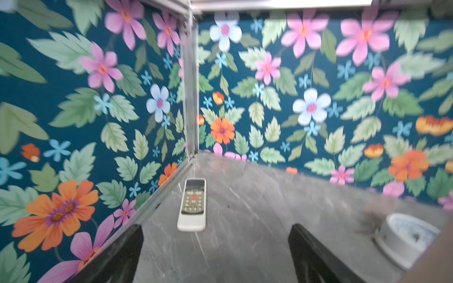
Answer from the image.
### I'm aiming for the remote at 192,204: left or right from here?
Left

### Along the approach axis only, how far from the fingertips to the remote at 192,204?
18.3 centimeters

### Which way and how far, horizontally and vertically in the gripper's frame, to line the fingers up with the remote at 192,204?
Left by 4.9 centimeters and down by 17.0 centimeters

